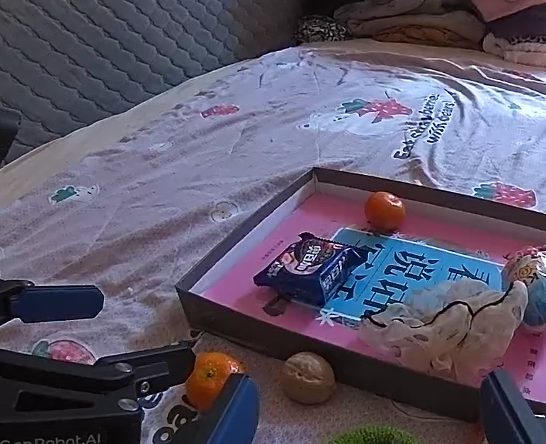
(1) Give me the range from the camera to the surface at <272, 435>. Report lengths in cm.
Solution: 23.6 cm
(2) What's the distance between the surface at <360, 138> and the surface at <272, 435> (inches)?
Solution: 17.4 in
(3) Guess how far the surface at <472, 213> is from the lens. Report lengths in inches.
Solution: 15.5 in
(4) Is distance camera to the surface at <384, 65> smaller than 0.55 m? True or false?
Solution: false
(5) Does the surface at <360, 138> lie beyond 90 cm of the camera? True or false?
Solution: false
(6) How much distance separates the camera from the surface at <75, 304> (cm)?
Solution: 22.5 cm
